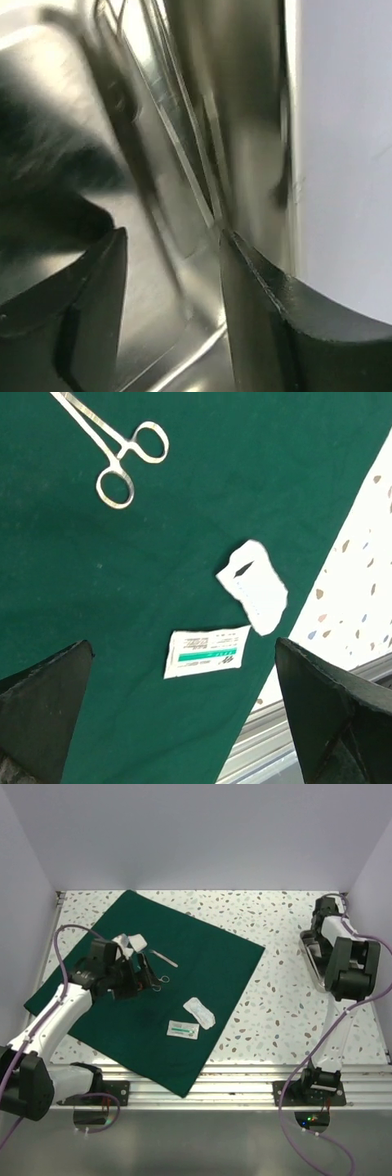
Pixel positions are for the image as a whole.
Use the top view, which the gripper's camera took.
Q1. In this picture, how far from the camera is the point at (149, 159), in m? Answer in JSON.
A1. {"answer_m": 0.145}

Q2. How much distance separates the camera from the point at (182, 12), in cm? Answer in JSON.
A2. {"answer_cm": 12.2}

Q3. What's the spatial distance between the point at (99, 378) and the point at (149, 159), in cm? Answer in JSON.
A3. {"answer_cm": 7.1}

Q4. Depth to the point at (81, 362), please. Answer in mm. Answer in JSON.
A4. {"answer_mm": 81}

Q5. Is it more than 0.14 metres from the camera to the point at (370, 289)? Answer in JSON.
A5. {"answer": true}

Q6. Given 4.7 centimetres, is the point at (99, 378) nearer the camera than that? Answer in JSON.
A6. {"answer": false}

